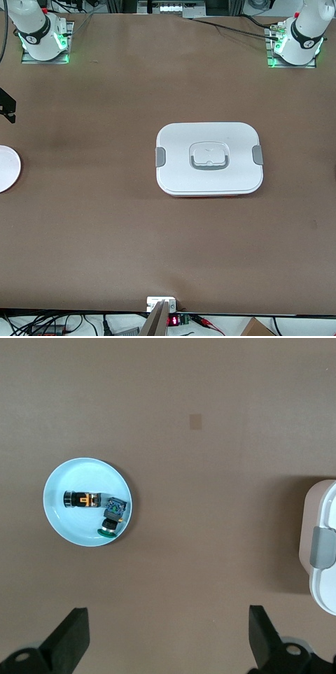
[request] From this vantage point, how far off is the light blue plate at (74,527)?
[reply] 0.595 m
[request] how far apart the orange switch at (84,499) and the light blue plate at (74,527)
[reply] 0.086 m
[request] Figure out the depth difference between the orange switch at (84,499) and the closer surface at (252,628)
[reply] 0.406 m
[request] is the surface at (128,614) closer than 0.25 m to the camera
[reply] No
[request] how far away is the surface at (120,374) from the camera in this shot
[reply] 0.530 m
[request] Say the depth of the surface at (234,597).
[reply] 0.588 m
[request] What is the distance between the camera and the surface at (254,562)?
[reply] 0.568 m
